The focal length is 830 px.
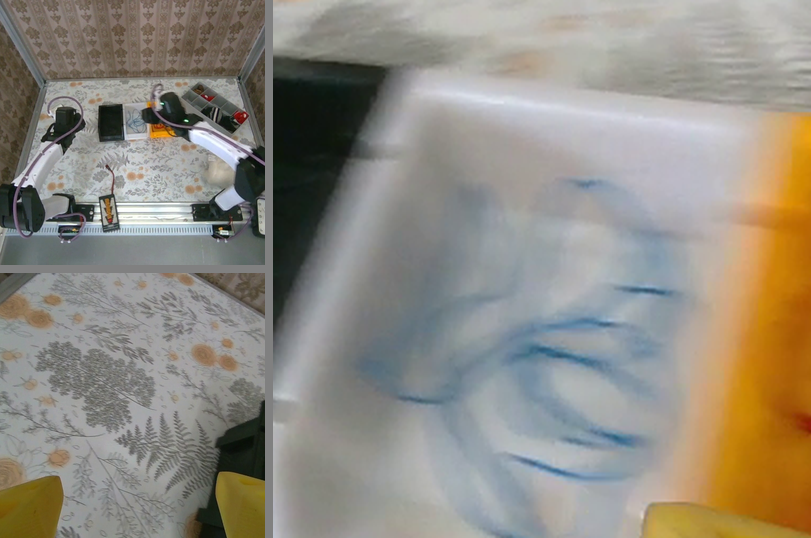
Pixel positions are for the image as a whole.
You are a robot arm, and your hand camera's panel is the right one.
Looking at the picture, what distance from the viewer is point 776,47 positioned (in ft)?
1.136

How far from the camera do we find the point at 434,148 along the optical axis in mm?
280

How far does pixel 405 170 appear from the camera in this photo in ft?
0.875

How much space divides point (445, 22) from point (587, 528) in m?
0.237

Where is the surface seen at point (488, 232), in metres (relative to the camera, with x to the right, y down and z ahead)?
(-0.022, -0.015, 0.331)

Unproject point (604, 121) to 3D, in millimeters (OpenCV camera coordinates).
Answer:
(19, -46, 259)

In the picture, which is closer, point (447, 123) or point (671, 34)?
point (447, 123)

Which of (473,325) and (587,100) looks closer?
(587,100)

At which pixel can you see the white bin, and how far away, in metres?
[441, 126], 0.279 metres

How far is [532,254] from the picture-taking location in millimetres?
325

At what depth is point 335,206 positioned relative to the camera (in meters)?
0.261

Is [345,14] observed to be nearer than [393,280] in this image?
No

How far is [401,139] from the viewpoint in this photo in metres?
0.266

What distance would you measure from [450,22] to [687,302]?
0.180m

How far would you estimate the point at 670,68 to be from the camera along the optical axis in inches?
13.85

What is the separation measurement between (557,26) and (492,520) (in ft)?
0.703

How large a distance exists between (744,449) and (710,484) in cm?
1.2

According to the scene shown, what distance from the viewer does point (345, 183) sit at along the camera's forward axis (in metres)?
0.264
